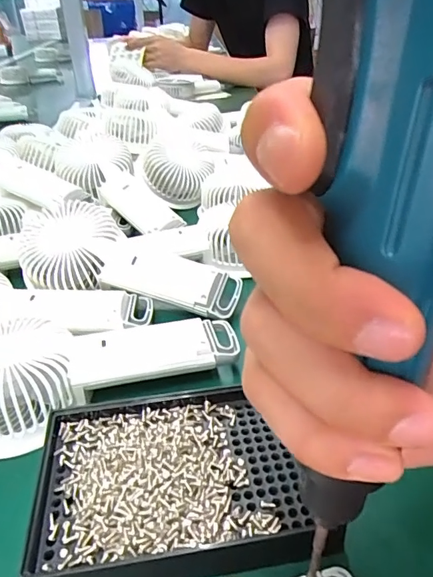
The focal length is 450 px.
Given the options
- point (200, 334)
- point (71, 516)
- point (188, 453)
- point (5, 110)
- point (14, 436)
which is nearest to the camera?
point (71, 516)

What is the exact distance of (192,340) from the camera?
0.29m

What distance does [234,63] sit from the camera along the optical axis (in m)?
1.06

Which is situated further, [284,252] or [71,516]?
[71,516]

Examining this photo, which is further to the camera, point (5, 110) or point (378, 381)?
point (5, 110)

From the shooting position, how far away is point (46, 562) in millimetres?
192

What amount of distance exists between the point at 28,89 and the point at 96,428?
1.30 meters

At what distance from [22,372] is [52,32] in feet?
7.18

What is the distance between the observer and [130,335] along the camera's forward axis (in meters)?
0.29

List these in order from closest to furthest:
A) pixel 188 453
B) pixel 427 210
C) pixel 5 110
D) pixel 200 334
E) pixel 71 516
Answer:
pixel 427 210
pixel 71 516
pixel 188 453
pixel 200 334
pixel 5 110

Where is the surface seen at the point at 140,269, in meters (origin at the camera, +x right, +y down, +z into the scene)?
(-0.059, -0.015, 0.349)

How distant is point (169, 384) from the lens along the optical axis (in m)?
0.29

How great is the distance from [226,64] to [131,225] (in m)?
0.78

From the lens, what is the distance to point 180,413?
255mm

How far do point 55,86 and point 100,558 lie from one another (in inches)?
53.78

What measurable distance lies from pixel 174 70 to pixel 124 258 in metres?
0.87

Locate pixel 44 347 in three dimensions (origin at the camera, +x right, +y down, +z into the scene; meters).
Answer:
(-0.102, 0.035, 0.267)

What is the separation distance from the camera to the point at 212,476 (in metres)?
0.22

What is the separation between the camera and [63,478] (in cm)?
22.5

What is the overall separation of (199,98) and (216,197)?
2.100ft

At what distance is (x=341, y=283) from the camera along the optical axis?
0.310 feet

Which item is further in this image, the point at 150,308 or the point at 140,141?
the point at 140,141

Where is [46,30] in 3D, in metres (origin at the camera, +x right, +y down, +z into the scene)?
(-0.746, -1.136, 1.985)
